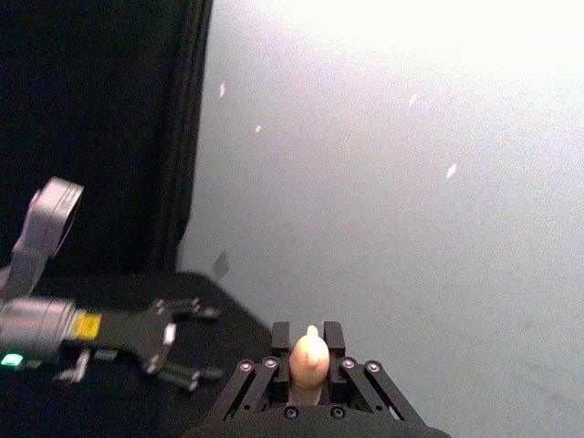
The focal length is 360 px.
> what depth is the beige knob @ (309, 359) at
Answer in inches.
It's 5.4 inches away.
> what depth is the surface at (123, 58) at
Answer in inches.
It's 34.0 inches away.
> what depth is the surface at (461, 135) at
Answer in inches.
It's 17.2 inches away.
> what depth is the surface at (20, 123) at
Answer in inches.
It's 30.7 inches away.
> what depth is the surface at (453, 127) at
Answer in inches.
It's 17.4 inches away.
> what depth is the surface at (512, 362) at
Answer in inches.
It's 15.1 inches away.
